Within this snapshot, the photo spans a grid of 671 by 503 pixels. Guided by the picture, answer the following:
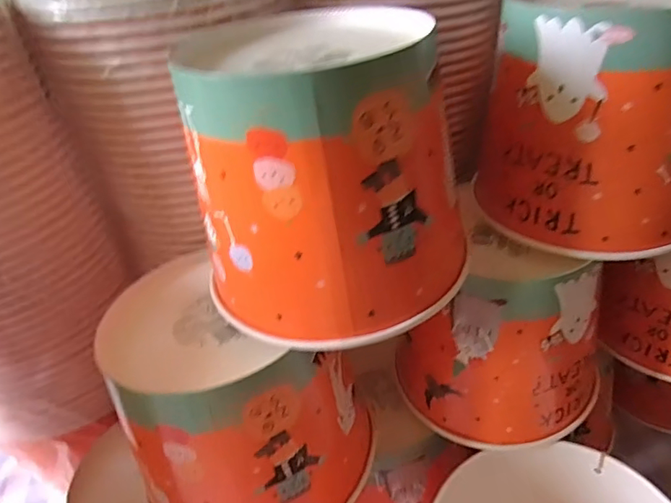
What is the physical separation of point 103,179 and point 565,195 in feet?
1.010

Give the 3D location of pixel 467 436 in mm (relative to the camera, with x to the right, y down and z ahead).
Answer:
(93, 129, 355)

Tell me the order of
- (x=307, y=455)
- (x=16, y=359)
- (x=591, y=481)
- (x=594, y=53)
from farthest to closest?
(x=16, y=359) > (x=591, y=481) > (x=307, y=455) > (x=594, y=53)

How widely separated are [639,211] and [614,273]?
11.9cm

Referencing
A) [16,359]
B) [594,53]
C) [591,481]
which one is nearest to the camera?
[594,53]

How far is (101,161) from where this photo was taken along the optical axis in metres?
0.367

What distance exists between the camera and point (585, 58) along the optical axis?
254 millimetres

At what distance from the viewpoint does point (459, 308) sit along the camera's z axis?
31.6cm

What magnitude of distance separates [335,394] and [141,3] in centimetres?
24.6

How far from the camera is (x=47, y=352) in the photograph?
0.399 metres

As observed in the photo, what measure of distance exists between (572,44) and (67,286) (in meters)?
0.364

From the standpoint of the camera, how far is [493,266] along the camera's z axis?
1.027ft

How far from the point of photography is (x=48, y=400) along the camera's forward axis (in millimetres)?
410

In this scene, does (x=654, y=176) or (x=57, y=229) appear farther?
(x=57, y=229)

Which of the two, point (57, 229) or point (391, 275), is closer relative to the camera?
point (391, 275)

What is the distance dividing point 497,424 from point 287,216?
21.7 centimetres

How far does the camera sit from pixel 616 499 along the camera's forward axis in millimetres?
334

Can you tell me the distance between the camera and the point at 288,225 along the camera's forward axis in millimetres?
238

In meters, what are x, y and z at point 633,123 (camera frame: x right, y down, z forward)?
(0.157, -0.067, 0.257)

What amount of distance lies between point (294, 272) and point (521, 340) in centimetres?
15.2

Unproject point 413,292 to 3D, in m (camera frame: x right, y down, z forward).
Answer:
(0.041, 0.021, 0.267)

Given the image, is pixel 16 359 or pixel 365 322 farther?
pixel 16 359

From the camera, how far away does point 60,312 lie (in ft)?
1.292
